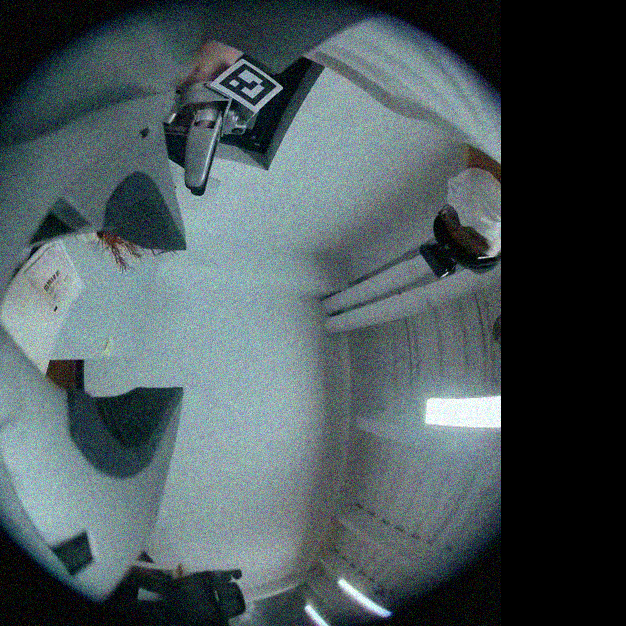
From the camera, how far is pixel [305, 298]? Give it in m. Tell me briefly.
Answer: It's about 1.55 m away.
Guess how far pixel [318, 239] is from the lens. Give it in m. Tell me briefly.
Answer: The depth is 1.25 m.
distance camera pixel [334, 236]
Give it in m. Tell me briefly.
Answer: It's 1.19 m away.
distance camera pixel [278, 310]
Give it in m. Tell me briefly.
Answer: Depth: 1.39 m.
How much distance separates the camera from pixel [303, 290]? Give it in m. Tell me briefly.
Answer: Approximately 1.42 m.
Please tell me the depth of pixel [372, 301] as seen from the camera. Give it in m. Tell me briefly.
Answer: The camera is 1.18 m from pixel [372, 301].
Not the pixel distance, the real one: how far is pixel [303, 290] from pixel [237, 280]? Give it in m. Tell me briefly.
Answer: Roughly 0.67 m in a straight line.
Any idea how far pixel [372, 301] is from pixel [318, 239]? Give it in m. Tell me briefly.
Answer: I get 0.79 m.
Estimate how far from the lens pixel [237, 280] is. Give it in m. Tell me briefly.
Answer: About 1.20 m.
